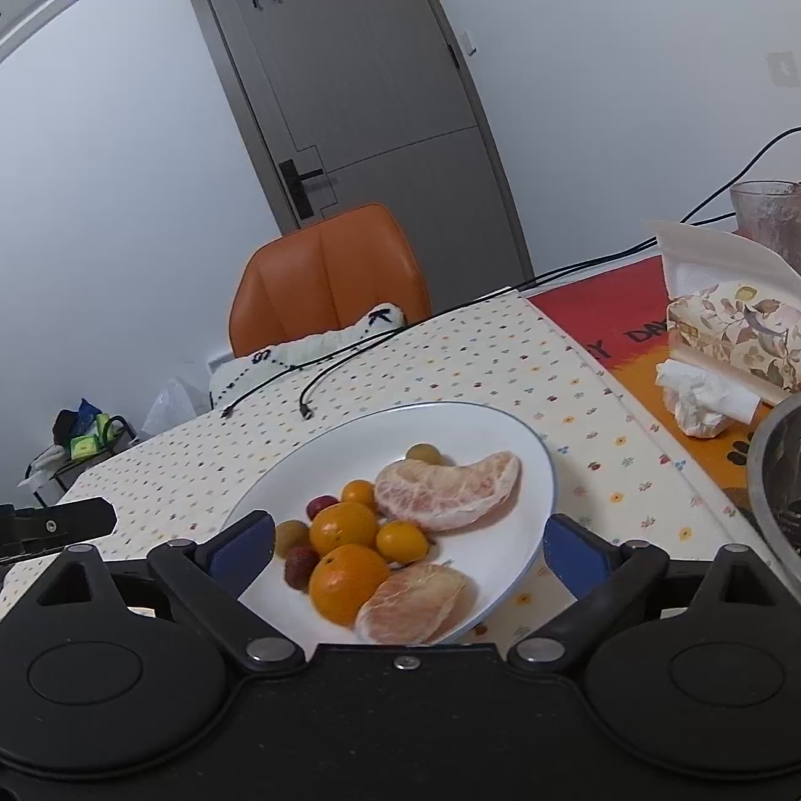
<question>To head to the tissue pack, should the larger pomelo segment move down or up in the image?</question>
<answer>up</answer>
<question>Which side of the image would the tissue pack move toward on its way to the tan round fruit at pixel (292, 533), the left or the right?</question>
<answer>left</answer>
<question>Compared to the tissue pack, is the larger pomelo segment more to the left or to the right in this photo?</question>
<answer>left</answer>
<question>If the tan round fruit at pixel (292, 533) is your reference, is the tissue pack up or down in this image?</question>
<answer>up</answer>
